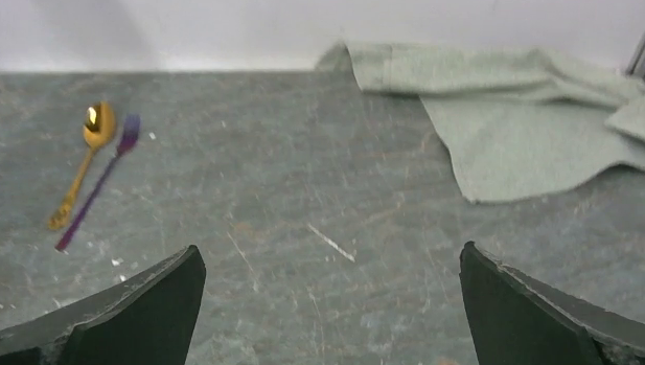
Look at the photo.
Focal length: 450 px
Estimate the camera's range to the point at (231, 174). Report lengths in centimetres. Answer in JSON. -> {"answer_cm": 56}
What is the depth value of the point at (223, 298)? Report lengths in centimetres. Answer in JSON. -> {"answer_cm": 44}
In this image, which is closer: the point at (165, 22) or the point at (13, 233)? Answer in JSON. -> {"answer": "point at (13, 233)"}
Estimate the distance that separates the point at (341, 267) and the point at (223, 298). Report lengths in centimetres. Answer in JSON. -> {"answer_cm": 12}
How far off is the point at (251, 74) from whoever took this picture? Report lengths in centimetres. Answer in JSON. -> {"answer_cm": 70}
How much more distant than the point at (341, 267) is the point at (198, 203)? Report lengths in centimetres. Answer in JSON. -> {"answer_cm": 8}
